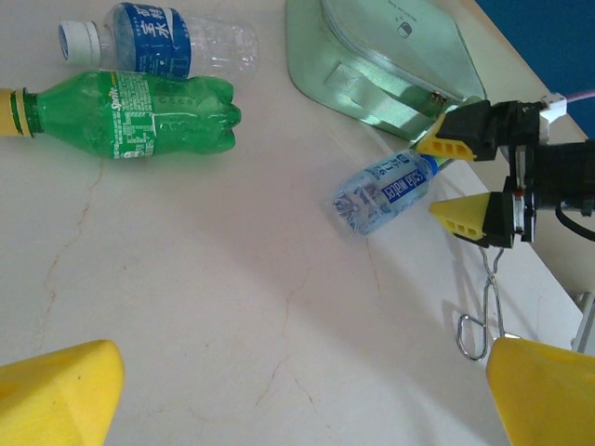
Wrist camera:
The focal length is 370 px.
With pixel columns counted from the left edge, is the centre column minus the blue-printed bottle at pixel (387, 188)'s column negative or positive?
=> negative
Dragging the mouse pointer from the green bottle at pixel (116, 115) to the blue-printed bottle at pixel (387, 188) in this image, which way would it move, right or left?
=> right
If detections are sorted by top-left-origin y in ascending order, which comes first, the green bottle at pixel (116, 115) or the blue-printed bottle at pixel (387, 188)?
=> the green bottle
